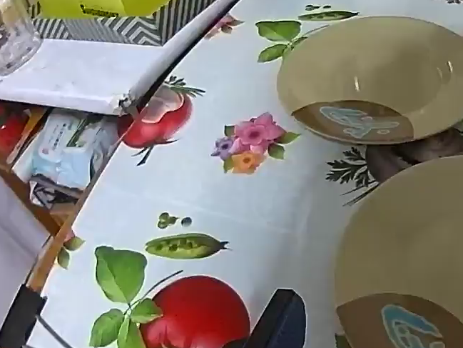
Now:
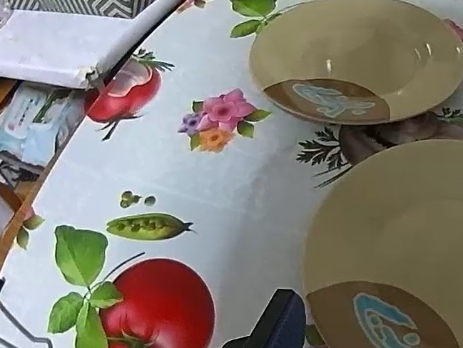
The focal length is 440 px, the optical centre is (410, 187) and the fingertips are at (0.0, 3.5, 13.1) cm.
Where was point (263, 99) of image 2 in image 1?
[291, 121]
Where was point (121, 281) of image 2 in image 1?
[160, 298]
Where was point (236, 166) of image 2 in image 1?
[268, 186]
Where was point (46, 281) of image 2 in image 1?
[88, 298]
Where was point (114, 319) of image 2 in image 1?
[154, 333]
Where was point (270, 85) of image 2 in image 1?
[297, 108]
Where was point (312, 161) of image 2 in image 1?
[341, 180]
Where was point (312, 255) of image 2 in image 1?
[341, 269]
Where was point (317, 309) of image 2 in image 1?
[346, 321]
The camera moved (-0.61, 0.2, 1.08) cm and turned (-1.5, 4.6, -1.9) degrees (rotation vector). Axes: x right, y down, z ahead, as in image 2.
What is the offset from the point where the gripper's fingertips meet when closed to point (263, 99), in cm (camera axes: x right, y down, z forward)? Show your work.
In image 1: (291, 121)
Lens distortion: small
Corrected for the turn = (291, 121) rotated by (1.5, -4.6, 1.9) degrees = (254, 103)
Disparity in x = 254 - 263 = -9 px, too small to triangulate
Estimated depth ≈ 27.7 cm
Right of the camera ≈ -9.8 cm
Down from the camera ≈ -5.8 cm
Offset = (right, down, depth) - fingertips = (-9.8, -5.8, 27.7) - (0.0, 3.5, 13.1) = (-9.8, -9.3, 14.6) cm
Is that point where the fingertips would close? no
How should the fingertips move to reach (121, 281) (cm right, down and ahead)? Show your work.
In image 1: (160, 298)
Lens distortion: too large to triangulate
Estimated depth ≈ 19.1 cm
Right of the camera ≈ -15.2 cm
Down from the camera ≈ 5.0 cm
Offset = (right, down, depth) - fingertips = (-15.2, 5.0, 19.1) - (0.0, 3.5, 13.1) = (-15.2, 1.5, 6.0) cm
Is that point where the fingertips would close? no
